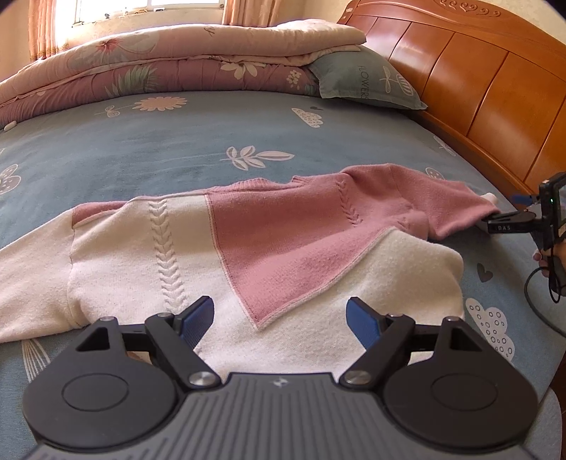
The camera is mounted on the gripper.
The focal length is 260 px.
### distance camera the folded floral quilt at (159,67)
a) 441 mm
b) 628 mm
b

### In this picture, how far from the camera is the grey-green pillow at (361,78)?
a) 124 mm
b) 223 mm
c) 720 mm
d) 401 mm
c

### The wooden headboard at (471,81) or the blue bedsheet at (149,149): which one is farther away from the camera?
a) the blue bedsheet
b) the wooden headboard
b

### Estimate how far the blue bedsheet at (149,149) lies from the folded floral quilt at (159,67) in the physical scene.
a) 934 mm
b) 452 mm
b

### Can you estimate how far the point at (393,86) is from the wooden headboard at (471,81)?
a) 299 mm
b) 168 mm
a

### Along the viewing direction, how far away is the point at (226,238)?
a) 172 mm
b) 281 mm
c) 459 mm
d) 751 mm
b

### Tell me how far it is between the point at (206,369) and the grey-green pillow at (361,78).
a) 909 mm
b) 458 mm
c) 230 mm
a

